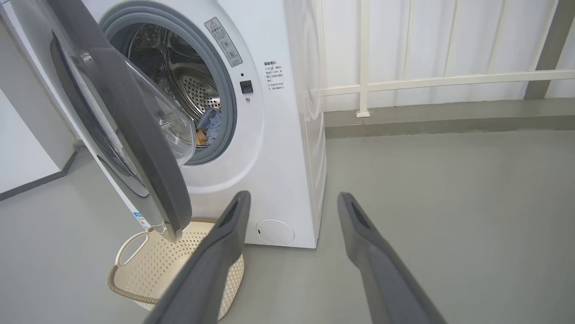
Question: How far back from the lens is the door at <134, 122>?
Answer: 20.9 cm

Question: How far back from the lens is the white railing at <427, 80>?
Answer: 97.8 cm

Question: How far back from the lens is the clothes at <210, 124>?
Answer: 59.2 cm

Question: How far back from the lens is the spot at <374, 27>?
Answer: 93.5 cm

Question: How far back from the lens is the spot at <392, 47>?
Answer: 96.4 cm

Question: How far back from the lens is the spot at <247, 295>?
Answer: 50.8 cm

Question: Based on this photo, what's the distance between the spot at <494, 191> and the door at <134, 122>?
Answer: 90.5 cm

